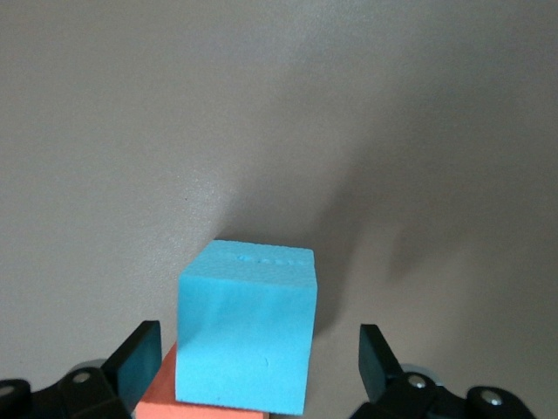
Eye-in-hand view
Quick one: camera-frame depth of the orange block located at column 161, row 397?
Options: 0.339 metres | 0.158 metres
0.158 metres
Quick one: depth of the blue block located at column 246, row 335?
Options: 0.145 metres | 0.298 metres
0.145 metres
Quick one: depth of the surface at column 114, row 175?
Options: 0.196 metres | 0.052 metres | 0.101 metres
0.196 metres
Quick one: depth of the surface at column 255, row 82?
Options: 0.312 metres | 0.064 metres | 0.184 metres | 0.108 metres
0.184 metres
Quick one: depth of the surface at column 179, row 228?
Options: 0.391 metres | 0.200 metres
0.200 metres
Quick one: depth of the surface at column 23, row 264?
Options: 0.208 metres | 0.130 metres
0.208 metres
